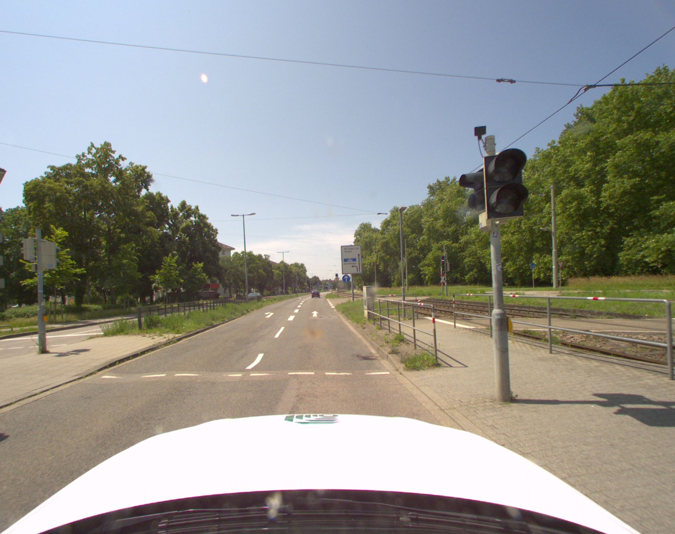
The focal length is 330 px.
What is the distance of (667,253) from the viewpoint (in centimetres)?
3180

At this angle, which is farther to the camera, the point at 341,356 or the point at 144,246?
the point at 144,246

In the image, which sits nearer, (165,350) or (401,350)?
(401,350)

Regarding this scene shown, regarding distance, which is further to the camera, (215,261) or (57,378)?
(215,261)

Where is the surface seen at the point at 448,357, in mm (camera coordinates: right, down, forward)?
(2124, 1758, 6565)

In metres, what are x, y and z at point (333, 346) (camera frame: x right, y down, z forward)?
(-0.16, 2.14, 8.86)

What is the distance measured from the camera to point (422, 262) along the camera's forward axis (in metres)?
77.9

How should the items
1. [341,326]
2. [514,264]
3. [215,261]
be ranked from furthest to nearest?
1. [215,261]
2. [514,264]
3. [341,326]

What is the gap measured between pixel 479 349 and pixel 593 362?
6.46ft

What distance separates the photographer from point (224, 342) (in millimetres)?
9495

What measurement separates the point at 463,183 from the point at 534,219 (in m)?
48.9

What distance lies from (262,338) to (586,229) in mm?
40924

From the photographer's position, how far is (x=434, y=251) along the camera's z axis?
7185 centimetres

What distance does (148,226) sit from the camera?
35474mm

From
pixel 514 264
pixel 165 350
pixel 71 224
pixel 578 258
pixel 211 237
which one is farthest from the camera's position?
pixel 211 237

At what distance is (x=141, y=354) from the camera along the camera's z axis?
7.68m

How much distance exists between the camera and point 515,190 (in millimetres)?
4056

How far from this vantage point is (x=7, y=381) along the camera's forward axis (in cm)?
501

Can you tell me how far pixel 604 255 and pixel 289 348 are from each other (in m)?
42.3

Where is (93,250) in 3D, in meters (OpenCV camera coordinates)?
(-22.20, -1.52, 27.92)

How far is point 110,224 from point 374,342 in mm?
35664

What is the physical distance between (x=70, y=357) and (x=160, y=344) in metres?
2.16

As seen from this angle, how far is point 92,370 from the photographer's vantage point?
19.4 ft
